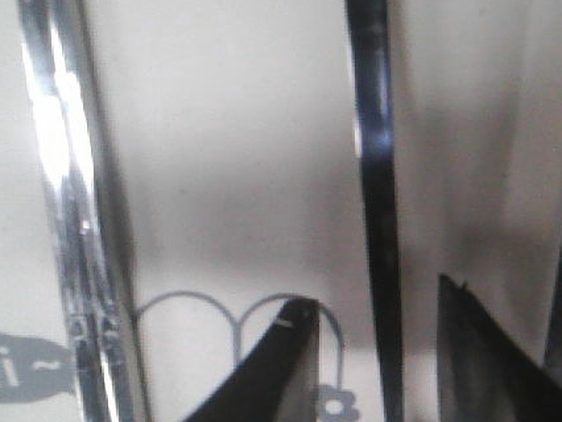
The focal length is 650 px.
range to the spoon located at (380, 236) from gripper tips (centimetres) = 2.4
